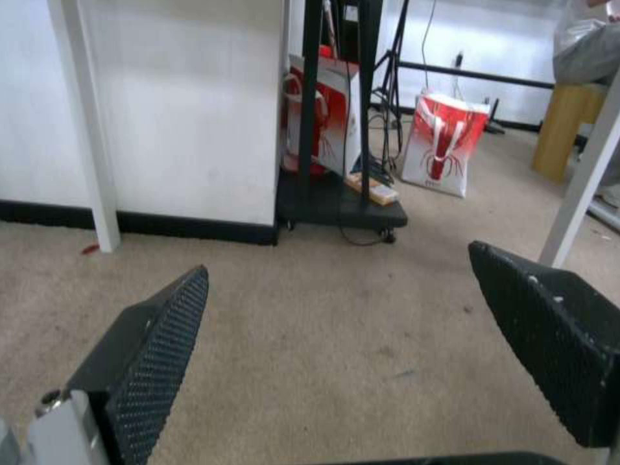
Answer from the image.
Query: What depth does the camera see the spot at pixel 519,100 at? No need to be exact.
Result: 2.87m.
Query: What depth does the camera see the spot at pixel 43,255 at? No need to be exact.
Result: 0.78m.
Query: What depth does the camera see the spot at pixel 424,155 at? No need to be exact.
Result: 1.40m.
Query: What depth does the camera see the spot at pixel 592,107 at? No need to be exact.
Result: 1.65m.
